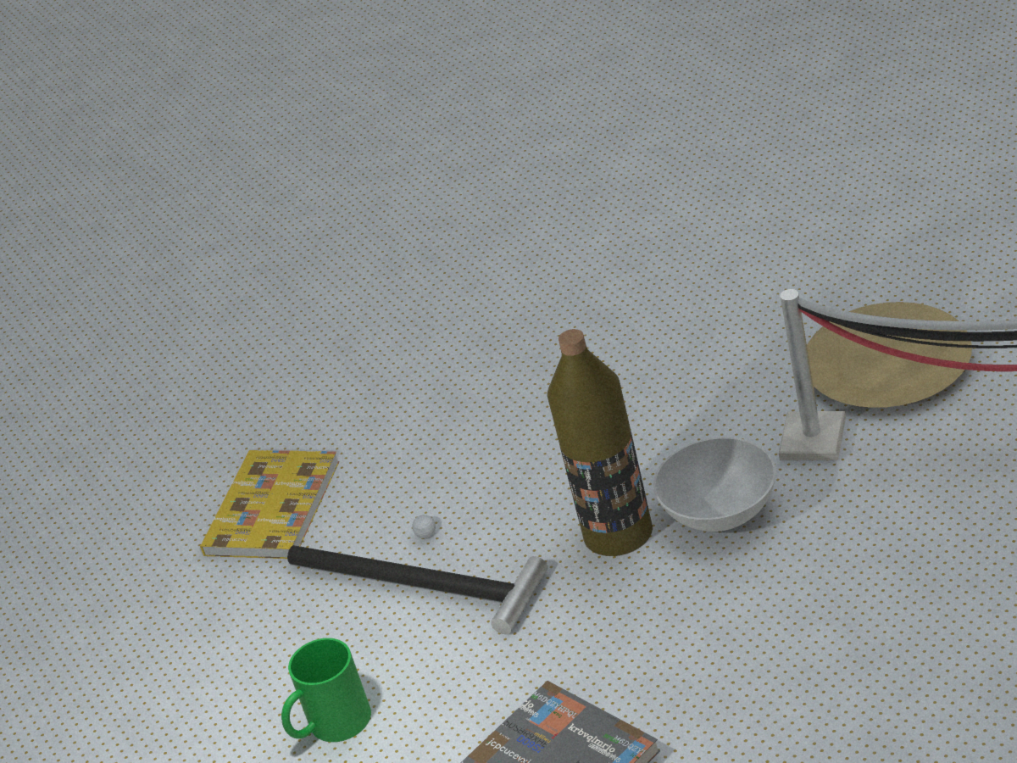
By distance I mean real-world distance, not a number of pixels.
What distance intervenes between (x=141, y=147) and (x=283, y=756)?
4.891 feet

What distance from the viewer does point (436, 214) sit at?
348.1 centimetres

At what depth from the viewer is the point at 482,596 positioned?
2771 mm

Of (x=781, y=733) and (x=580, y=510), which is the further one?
(x=580, y=510)

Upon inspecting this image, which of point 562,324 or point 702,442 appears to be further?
point 562,324

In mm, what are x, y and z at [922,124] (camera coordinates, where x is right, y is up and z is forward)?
(620, 385, 3397)

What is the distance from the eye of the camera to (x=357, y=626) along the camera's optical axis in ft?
9.170

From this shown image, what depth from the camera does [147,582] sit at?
9.651 ft

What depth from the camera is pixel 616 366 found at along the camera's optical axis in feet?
10.144

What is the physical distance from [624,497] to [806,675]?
12.78 inches

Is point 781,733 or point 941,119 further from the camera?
point 941,119

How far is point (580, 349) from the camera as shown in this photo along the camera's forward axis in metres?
2.639

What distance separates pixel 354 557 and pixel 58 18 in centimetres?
180.8

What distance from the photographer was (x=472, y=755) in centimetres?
255.9

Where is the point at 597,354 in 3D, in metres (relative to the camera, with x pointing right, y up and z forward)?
(0.123, 0.037, 3.121)

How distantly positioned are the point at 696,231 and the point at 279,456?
0.706 m

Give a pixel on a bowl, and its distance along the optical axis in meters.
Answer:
(715, 483), 2.852 meters

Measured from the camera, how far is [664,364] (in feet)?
10.087

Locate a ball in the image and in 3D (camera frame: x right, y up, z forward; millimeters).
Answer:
[424,526], at (-107, -184, 2877)
